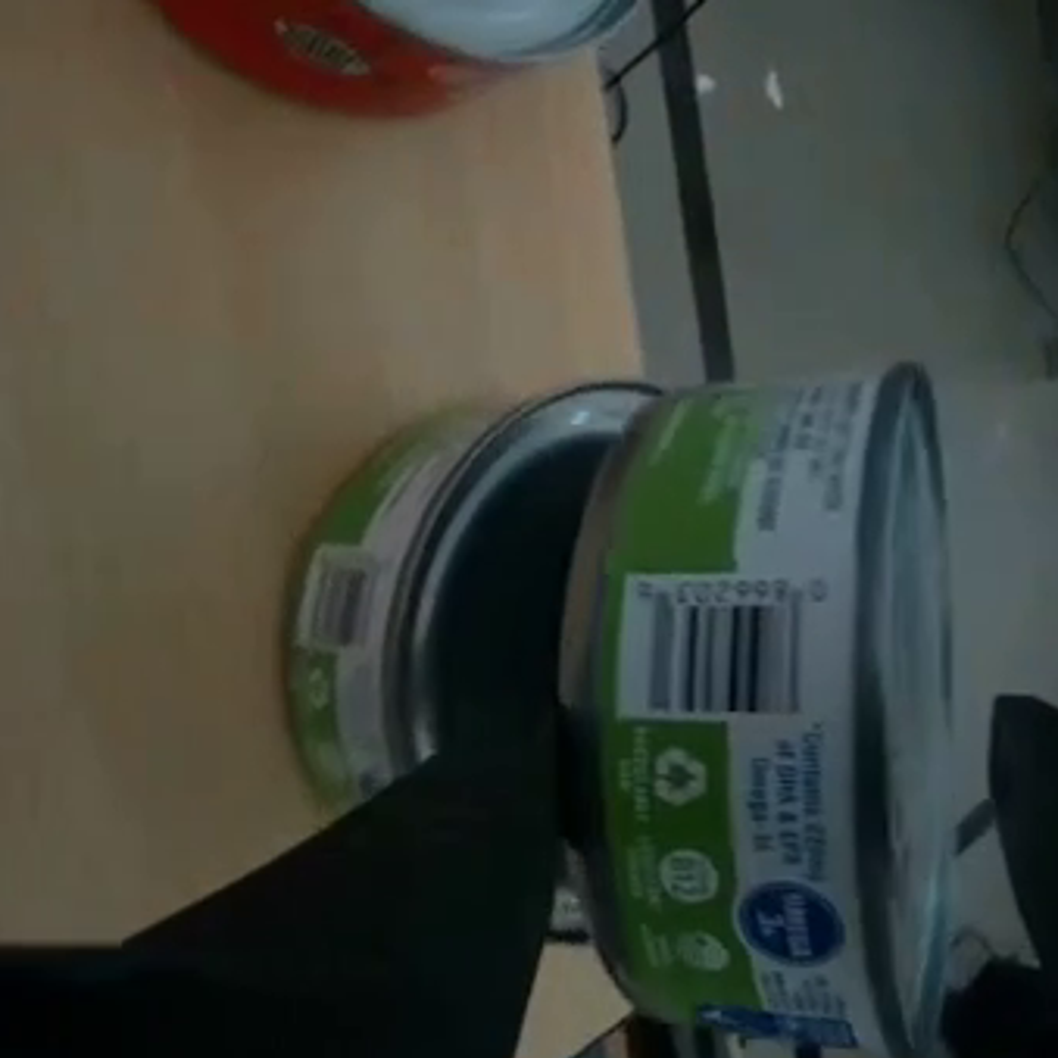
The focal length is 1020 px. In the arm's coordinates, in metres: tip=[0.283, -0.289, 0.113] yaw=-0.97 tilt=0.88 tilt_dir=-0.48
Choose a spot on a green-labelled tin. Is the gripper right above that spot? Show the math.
Green-labelled tin: at (750, 703)
Where the gripper would land: (779, 738)
Offset right in the picture ≈ -0.011 m
Offset up in the picture ≈ 0.005 m
Picture right, in the arm's axes = (cos(yaw), sin(yaw)) = (cos(-0.97), sin(-0.97)) = (0.565, -0.825)
Picture up, in the arm's axes = (-sin(yaw), cos(yaw)) = (0.825, 0.565)
Move = offset right * picture right + offset up * picture up = -0.011 * (0.565, -0.825) + 0.005 * (0.825, 0.565) = (-0.002, 0.012) m
New position = tip + move = (0.283, -0.289) + (-0.002, 0.012) = (0.281, -0.277) m
Length of the move = sqrt((-0.002)^2 + 0.012^2) = 0.012 m
Lined up (within 0.02 m)? 0.012 < 0.02, so yes
